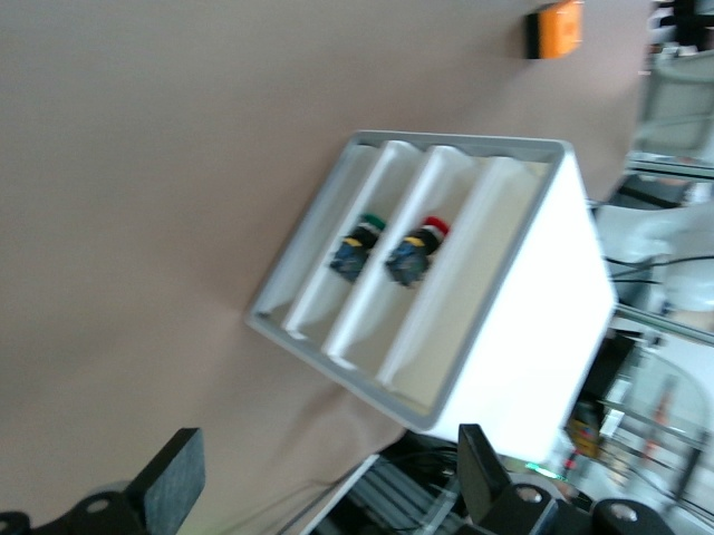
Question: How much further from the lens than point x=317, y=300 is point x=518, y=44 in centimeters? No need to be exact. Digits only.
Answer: 29

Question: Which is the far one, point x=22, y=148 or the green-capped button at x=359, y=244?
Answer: green-capped button at x=359, y=244

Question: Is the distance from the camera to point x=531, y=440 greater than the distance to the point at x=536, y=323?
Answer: yes

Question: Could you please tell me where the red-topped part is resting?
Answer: It is in one of the compartments of the white container with the grey rim.

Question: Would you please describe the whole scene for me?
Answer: A white container with a grey rim and several dividers sits on a plain beige-brown surface, holding two small parts with green and red tops. An orange and black object lies near the top edge, and dark gripper fingers show at the bottom. The right side has a blurry, cluttered background with cables and equipment.

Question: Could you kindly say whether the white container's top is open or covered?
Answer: The container's top is open.

